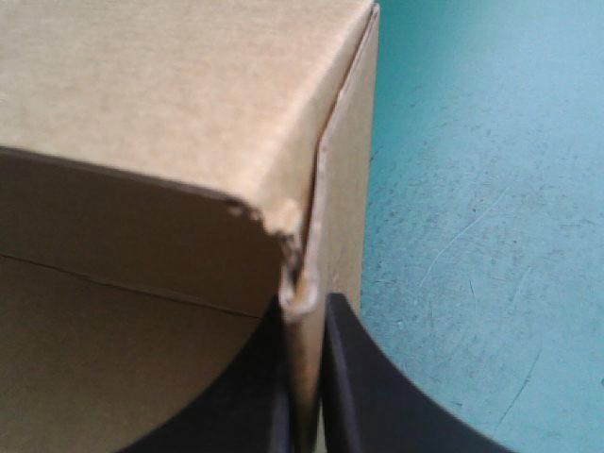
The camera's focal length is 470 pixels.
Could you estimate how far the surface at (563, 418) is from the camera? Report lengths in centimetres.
Depth: 23.2 cm.

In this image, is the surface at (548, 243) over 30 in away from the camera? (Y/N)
N

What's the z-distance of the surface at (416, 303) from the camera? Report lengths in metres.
Roughly 0.274 m.

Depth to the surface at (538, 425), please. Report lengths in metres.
0.231 m from the camera.

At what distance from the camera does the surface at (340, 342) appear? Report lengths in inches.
It's 3.6 in away.

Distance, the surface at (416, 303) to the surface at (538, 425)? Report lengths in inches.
Just about 3.2 in.

